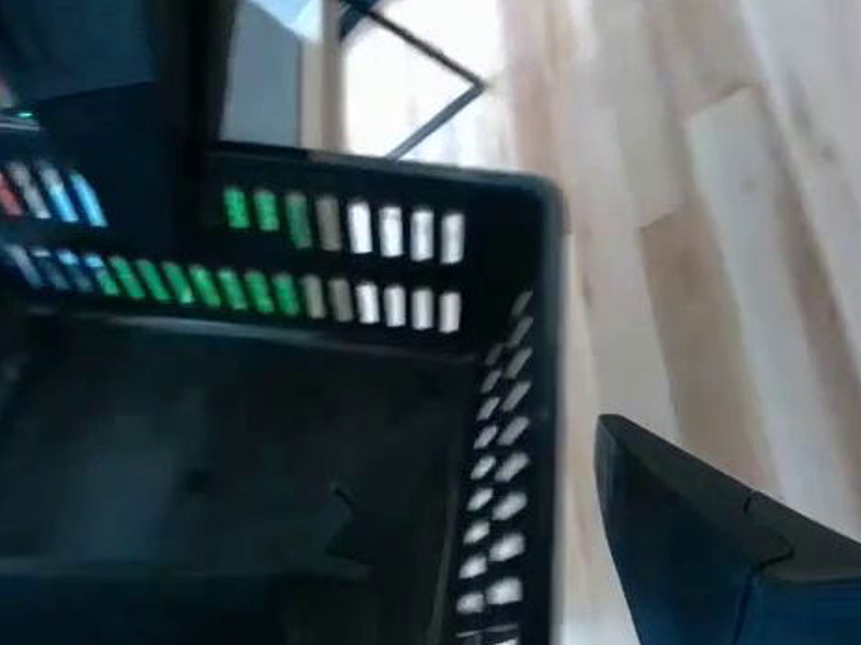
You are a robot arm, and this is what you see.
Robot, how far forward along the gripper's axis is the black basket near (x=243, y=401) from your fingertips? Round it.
That'd be 7 centimeters.
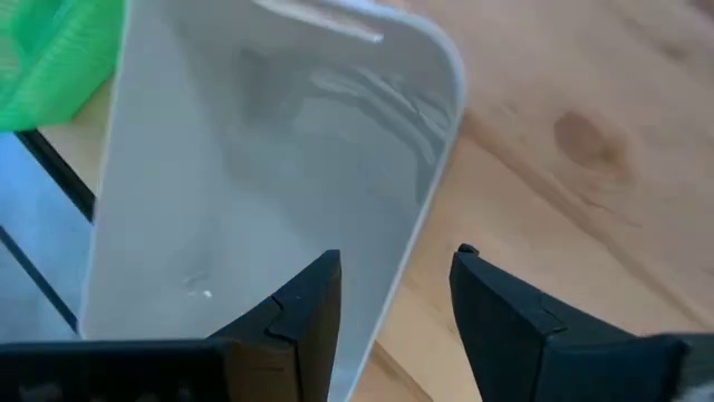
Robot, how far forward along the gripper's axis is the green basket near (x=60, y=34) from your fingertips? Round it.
That'd be 13 centimeters.
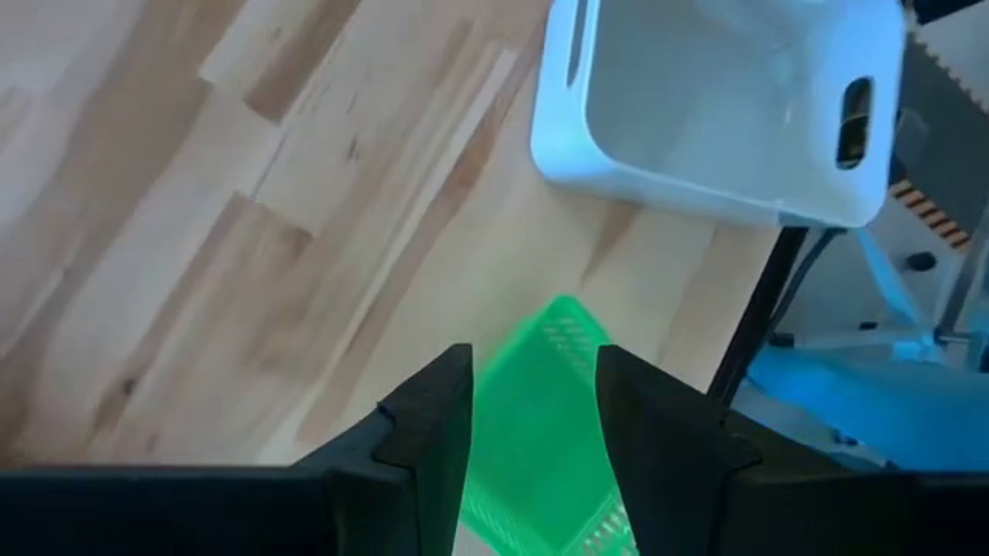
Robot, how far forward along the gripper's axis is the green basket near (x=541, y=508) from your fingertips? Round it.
That'd be 15 centimeters.
